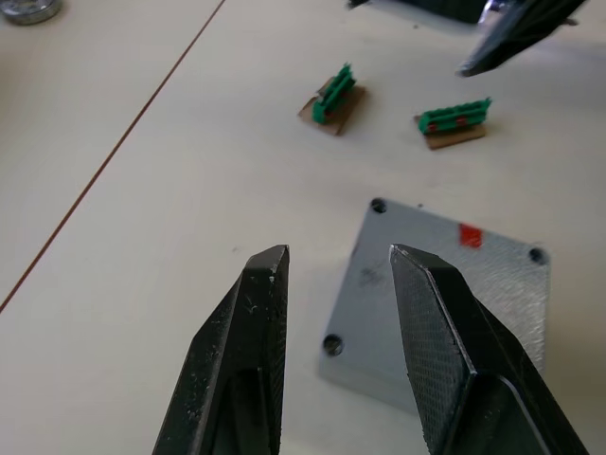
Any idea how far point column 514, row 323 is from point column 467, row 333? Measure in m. I'd say 0.093 meters.
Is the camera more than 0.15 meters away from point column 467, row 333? no
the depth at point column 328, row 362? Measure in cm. Looks like 13.6 centimeters.
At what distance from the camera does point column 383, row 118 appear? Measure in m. About 0.263 meters from the camera.
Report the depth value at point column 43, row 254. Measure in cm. Its depth is about 20.7 centimeters.
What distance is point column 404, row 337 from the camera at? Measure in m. The camera is 0.090 meters from point column 404, row 337.
